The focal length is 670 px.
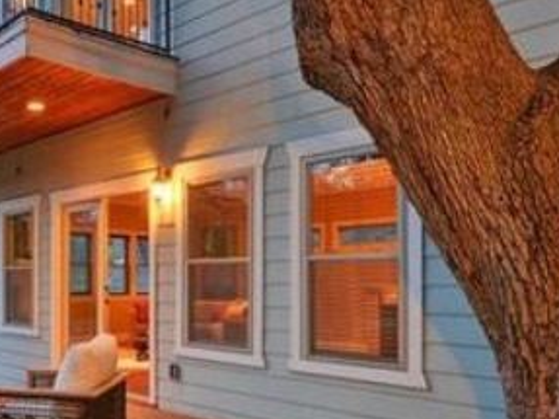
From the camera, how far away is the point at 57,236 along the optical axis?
7.28 meters

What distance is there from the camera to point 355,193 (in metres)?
5.01

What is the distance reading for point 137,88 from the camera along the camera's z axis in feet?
19.4

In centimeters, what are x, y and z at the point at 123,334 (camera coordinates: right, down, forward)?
(-213, 171, 884)

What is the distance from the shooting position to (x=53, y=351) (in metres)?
7.10

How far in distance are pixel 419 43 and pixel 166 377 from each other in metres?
4.28

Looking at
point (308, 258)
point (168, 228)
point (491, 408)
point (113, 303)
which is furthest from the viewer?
point (113, 303)

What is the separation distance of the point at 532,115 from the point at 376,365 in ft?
8.01

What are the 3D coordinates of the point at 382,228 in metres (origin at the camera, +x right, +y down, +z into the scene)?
(0.67, 0.15, 4.87)

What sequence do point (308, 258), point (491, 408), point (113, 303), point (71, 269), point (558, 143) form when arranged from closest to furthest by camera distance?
1. point (558, 143)
2. point (491, 408)
3. point (308, 258)
4. point (71, 269)
5. point (113, 303)

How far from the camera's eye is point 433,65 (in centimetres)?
280

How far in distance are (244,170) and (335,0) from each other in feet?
9.47

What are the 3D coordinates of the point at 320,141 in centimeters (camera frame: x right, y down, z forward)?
(26, -49, 510)

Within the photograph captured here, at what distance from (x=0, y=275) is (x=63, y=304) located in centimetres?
159

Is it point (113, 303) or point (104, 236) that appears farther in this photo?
point (113, 303)

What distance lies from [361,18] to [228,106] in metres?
3.06

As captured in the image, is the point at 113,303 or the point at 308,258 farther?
the point at 113,303

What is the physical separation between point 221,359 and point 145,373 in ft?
6.82

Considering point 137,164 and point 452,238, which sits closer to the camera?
point 452,238

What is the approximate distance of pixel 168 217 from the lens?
6.16 m

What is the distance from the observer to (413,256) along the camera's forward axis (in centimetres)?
464

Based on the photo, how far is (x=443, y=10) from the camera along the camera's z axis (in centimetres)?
282

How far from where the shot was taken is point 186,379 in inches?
234
